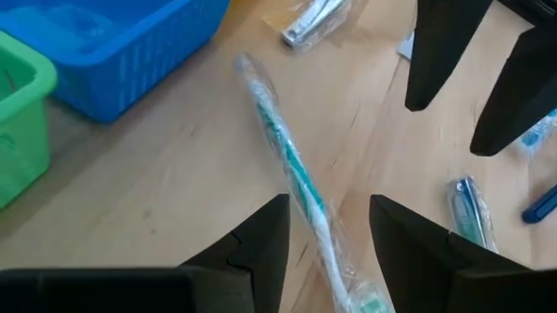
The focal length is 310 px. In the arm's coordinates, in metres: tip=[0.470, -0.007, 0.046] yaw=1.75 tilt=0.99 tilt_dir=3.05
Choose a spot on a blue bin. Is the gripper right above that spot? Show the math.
Blue bin: pixel (128, 46)
Going straight down, the gripper lands at: (289, 248)
Offset right in the picture ≈ -0.078 m
Offset up in the picture ≈ 0.044 m
Picture right, in the arm's axes = (cos(yaw), sin(yaw)) = (cos(1.75), sin(1.75)) = (-0.178, 0.984)
Picture up, in the arm's axes = (-sin(yaw), cos(yaw)) = (-0.984, -0.178)
Move = offset right × picture right + offset up × picture up = -0.078 × (-0.178, 0.984) + 0.044 × (-0.984, -0.178) = (-0.029, -0.085) m
Goal = tip + move = (0.470, -0.007) + (-0.029, -0.085) = (0.441, -0.092) m
Length of the move = √((-0.029)² + (-0.085)²) = 0.090 m
Lined up (within 0.02 m)? 0.090 ≥ 0.02, so no
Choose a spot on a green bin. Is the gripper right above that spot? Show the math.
Green bin: pixel (28, 74)
Going straight down, the gripper lands at: (289, 248)
Offset right in the picture ≈ -0.099 m
Offset up in the picture ≈ 0.024 m
Picture right, in the arm's axes = (cos(yaw), sin(yaw)) = (cos(1.75), sin(1.75)) = (-0.178, 0.984)
Picture up, in the arm's axes = (-sin(yaw), cos(yaw)) = (-0.984, -0.178)
Move = offset right × picture right + offset up × picture up = -0.099 × (-0.178, 0.984) + 0.024 × (-0.984, -0.178) = (-0.006, -0.102) m
Goal = tip + move = (0.470, -0.007) + (-0.006, -0.102) = (0.464, -0.109) m
Length of the move = √((-0.006)² + (-0.102)²) = 0.102 m
Lined up (within 0.02 m)? 0.102 ≥ 0.02, so no
